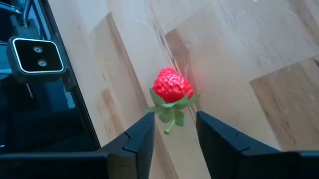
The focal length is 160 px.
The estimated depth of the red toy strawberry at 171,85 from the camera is 12.1 cm.
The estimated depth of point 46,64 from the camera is 18.5 cm.
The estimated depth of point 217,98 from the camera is 12.1 cm.
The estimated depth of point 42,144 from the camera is 61.6 cm.
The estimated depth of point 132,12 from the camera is 15.1 cm.
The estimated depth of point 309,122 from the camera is 9.5 cm.
